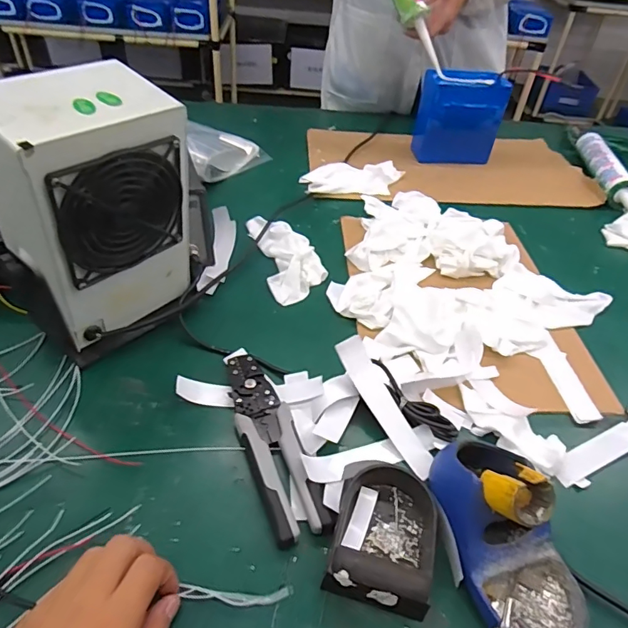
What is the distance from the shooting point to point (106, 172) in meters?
0.37

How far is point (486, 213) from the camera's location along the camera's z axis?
765mm

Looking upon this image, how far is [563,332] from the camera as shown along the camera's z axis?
0.56 m

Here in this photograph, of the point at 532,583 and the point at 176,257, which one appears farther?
the point at 176,257

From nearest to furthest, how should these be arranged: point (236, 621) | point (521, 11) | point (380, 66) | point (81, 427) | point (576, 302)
point (236, 621) < point (81, 427) < point (576, 302) < point (380, 66) < point (521, 11)

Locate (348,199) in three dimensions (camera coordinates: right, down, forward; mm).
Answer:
(56, -187, 772)

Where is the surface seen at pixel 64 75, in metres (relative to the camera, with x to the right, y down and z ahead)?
(-0.207, -0.198, 0.399)

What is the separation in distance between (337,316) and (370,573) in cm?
30.2

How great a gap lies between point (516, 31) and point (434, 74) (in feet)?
3.69

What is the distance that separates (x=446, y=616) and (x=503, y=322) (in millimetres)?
322

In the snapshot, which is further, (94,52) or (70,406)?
(94,52)

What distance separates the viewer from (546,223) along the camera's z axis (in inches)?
29.75

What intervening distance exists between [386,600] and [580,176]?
2.644 ft

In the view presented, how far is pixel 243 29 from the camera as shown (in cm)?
246.6

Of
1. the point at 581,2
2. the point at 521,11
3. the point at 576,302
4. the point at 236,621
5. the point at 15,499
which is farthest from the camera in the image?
the point at 581,2

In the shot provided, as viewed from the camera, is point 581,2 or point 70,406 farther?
point 581,2

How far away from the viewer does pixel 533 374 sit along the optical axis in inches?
20.38

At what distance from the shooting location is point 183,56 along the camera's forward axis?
7.974ft

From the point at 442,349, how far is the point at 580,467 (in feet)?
0.55

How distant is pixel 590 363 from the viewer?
529mm

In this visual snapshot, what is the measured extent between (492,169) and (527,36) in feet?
3.72

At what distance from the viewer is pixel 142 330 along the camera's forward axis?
51.2 cm

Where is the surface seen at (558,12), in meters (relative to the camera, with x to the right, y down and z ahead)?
(1.142, -1.407, 2.213)
